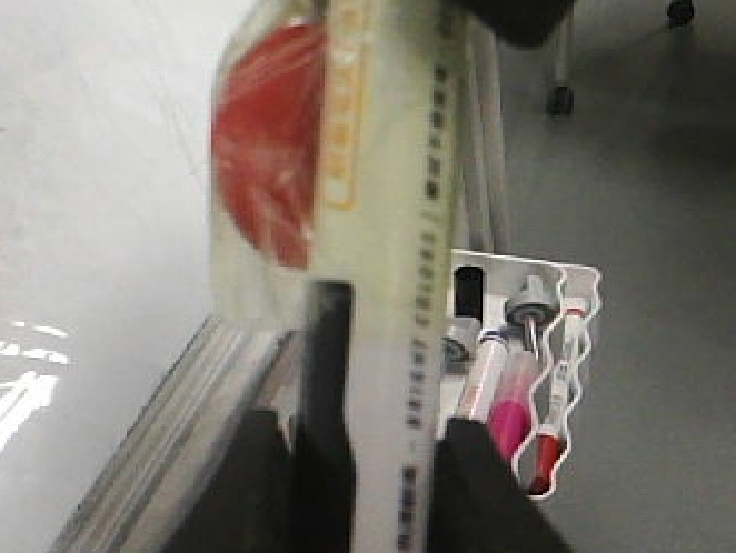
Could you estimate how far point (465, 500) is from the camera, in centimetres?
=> 9.6
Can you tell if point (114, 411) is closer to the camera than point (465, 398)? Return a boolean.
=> true
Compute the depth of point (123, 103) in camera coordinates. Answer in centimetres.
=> 30.3
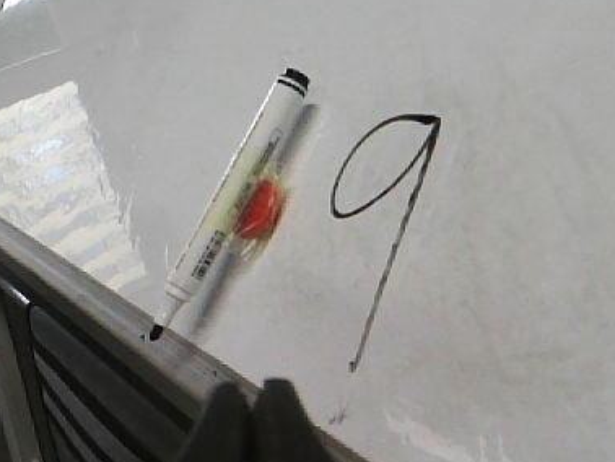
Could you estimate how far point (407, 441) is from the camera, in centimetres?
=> 27.1
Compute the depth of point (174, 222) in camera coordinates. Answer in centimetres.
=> 42.5
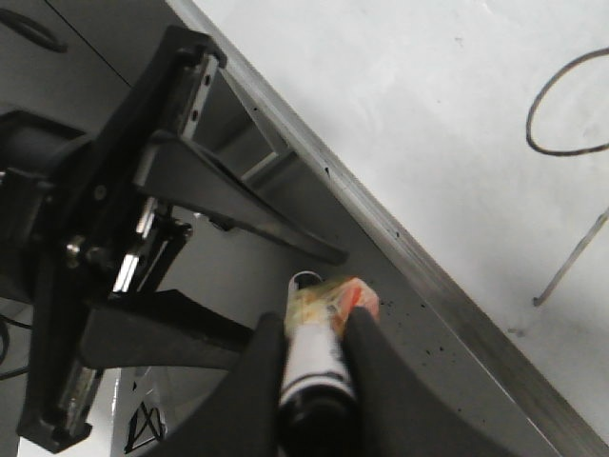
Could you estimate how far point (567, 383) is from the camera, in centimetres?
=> 20.2
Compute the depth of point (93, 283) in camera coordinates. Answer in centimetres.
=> 16.8
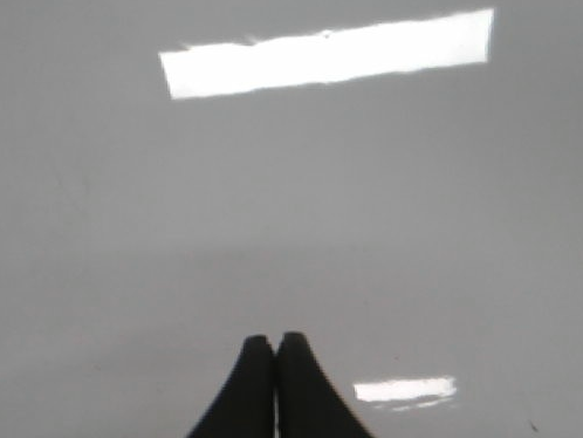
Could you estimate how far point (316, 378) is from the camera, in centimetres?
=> 9.3
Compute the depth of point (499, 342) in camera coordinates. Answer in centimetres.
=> 19.0
